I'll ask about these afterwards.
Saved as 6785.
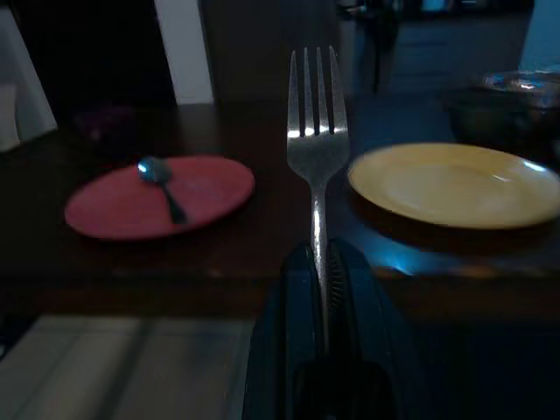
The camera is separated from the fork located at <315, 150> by 0.127 m.
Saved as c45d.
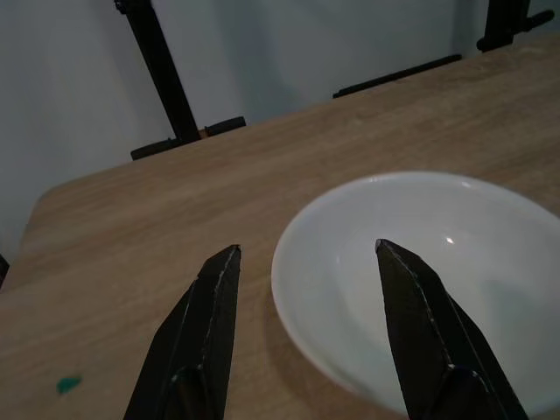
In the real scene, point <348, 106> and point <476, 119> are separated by 0.141 m, point to point.
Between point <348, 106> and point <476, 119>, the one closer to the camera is point <476, 119>.
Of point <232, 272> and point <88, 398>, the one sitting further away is point <88, 398>.
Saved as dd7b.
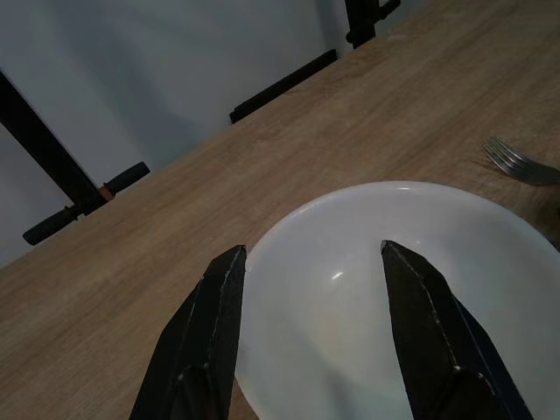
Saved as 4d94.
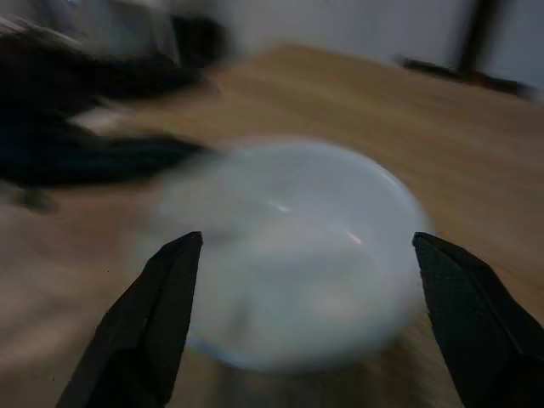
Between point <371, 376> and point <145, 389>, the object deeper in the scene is point <371, 376>.
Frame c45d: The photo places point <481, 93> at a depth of 0.397 m.
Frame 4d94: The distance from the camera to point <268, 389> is 0.155 m.
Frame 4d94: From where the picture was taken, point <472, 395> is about 0.072 m away.
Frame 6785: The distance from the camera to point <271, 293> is 0.080 m.
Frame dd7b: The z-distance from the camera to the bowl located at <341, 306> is 0.203 m.
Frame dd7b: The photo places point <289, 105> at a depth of 0.436 m.
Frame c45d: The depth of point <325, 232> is 0.215 m.
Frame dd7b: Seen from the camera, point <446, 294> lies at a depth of 0.077 m.
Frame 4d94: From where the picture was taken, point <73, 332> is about 0.173 m away.
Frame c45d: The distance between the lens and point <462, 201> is 0.215 m.
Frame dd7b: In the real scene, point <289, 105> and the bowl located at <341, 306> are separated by 0.297 m, point to point.
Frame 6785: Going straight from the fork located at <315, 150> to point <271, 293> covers 0.063 m.
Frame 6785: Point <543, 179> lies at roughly 0.361 m from the camera.
